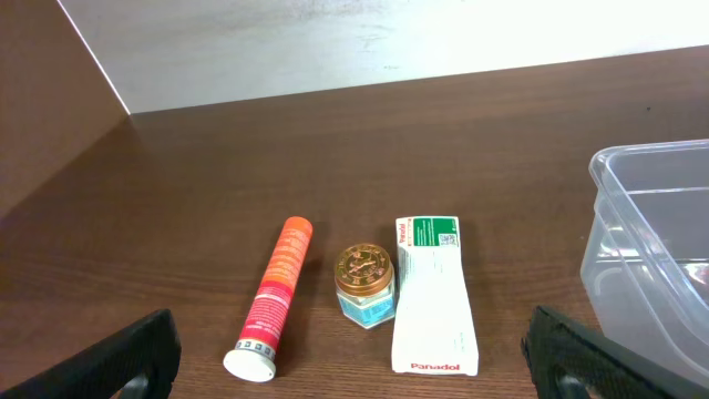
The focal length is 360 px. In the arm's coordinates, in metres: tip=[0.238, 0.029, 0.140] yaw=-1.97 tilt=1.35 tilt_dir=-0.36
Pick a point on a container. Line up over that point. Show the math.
Container: pixel (366, 284)
Spot straight below the gripper: below the picture
Error right in the picture ≈ -0.009 m
Error up in the picture ≈ 0.095 m
Picture right, in the arm's axes = (cos(yaw), sin(yaw)) = (cos(-1.97), sin(-1.97)) = (-0.389, -0.921)
Picture up, in the arm's axes = (-sin(yaw), cos(yaw)) = (0.921, -0.389)
Move = error right · picture right + error up · picture up = -0.009 · (-0.389, -0.921) + 0.095 · (0.921, -0.389) = (0.091, -0.029) m
Goal = tip + move = (0.238, 0.029) + (0.091, -0.029) = (0.329, 0.000) m
Length of the move = √(0.091² + (-0.029)²) = 0.096 m
Lined up before the move (within 0.02 m)? 0.096 ≥ 0.02, so no
